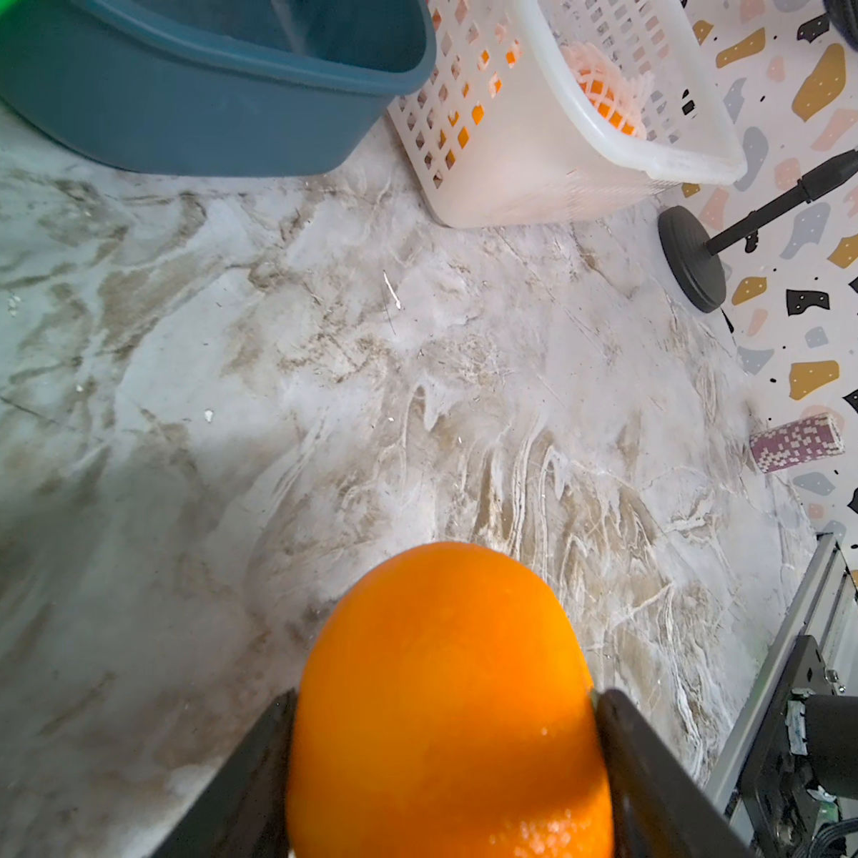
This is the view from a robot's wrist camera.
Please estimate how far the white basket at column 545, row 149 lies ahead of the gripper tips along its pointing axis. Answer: Around 6.6 inches to go.
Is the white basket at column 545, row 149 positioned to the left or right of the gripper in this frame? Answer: Should be right.
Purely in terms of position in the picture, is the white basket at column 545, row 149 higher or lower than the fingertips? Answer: In the picture, the white basket at column 545, row 149 appears higher than the fingertips.
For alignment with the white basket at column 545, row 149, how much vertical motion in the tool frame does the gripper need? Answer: Approximately 4.0 inches up.
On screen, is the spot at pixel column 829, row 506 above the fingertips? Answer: Yes.
